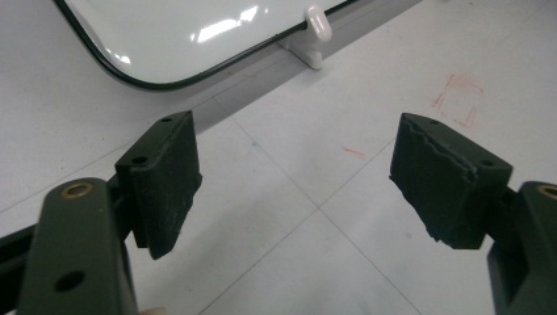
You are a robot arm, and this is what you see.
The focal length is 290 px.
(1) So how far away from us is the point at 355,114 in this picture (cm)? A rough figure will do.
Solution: Around 18 centimeters.
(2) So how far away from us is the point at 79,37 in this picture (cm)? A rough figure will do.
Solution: Around 12 centimeters.
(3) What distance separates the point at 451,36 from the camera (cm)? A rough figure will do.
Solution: Around 23 centimeters.
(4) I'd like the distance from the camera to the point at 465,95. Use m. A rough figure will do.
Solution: Around 0.20 meters.
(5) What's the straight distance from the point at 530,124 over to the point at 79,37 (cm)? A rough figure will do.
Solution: Around 27 centimeters.
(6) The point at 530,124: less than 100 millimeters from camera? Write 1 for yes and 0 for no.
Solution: 0
